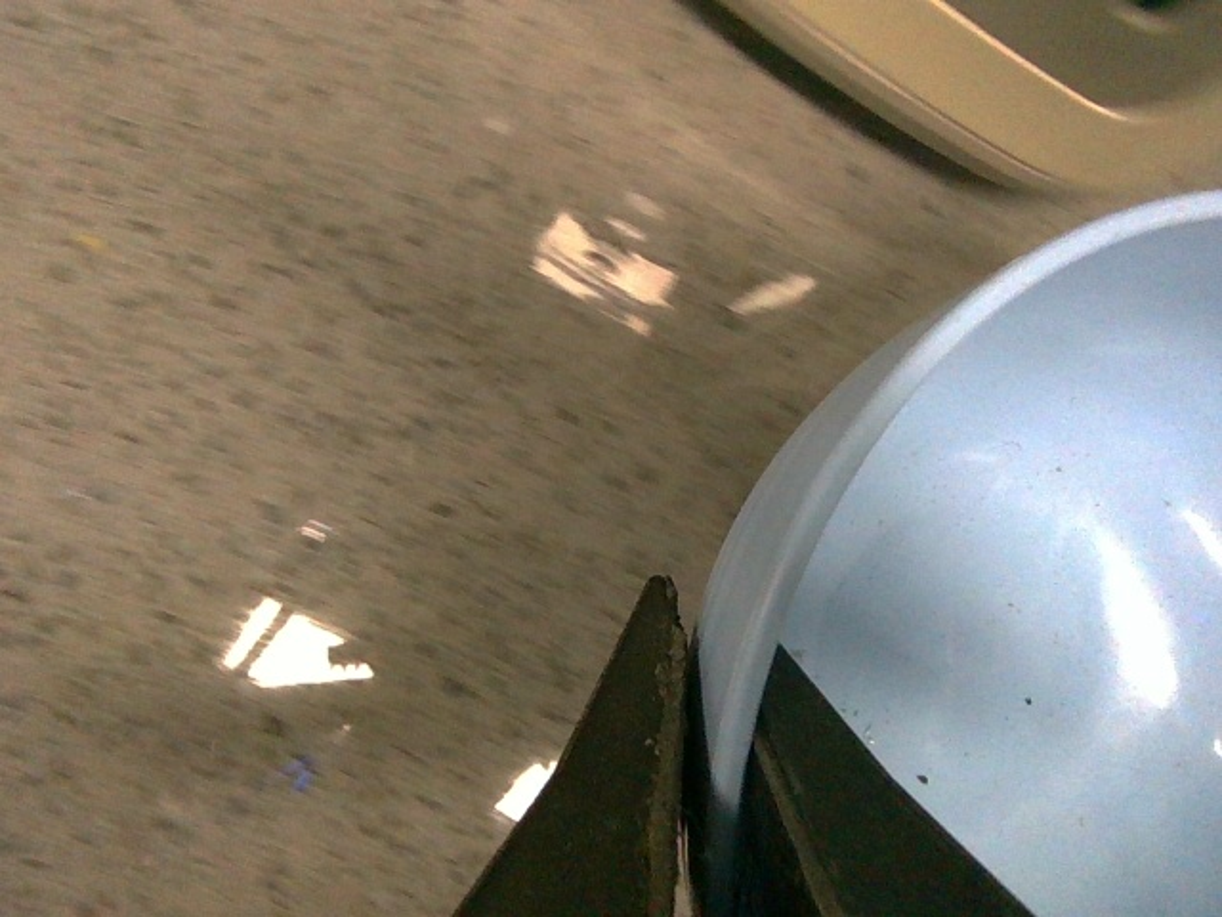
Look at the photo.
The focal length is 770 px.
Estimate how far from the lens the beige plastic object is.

0.118 m

